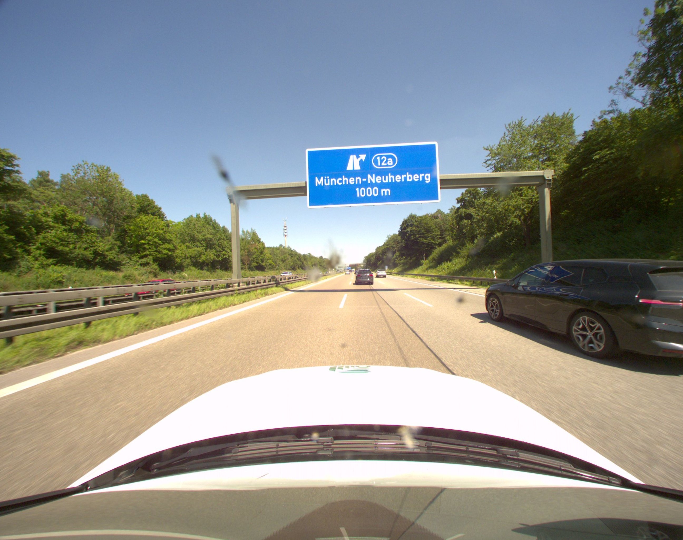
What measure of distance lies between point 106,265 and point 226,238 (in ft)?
112

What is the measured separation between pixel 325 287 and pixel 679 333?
20681mm

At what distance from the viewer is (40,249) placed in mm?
26956

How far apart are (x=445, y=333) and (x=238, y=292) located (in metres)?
10.5

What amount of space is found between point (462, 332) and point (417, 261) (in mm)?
63501

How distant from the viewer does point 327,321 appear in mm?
7634

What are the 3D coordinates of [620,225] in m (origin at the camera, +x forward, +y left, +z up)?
(18.03, -19.31, 3.01)

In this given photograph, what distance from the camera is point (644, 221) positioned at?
17.4m

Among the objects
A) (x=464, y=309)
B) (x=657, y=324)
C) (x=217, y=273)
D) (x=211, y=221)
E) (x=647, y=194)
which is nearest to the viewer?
(x=657, y=324)

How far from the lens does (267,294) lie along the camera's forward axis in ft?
52.3

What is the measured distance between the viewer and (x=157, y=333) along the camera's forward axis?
6.39 meters

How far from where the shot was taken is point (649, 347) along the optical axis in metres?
3.45

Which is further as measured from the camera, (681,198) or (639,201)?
(639,201)

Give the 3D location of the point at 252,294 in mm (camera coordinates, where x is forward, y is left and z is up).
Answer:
(14297, 5256, -1420)

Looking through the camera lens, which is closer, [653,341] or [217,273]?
[653,341]

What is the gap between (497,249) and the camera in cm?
3118

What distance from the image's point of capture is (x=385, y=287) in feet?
73.2

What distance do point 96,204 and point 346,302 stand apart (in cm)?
4439

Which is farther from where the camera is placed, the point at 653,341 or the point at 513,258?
the point at 513,258

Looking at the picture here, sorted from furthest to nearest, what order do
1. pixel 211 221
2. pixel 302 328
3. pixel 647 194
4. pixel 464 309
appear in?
pixel 211 221, pixel 647 194, pixel 464 309, pixel 302 328

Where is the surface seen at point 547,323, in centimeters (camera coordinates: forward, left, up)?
(531, -419, -113)

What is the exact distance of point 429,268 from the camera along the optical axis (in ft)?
172

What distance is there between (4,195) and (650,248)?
53.6 m
